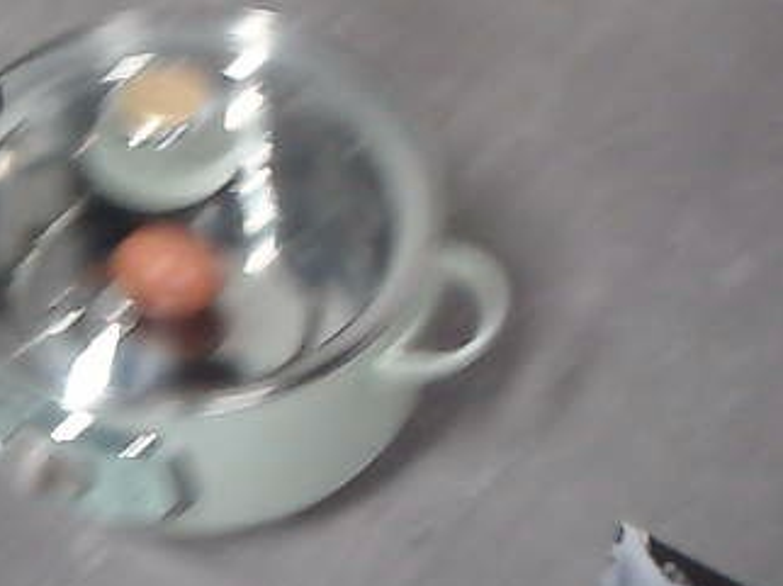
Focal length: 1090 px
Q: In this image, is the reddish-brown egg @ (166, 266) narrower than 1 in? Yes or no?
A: No.
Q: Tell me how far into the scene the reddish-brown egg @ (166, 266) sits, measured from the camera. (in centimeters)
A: ~52.9 cm.
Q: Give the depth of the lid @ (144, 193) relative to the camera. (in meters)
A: ~0.463 m.
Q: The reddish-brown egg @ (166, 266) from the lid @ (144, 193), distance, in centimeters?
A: ~7.1 cm.
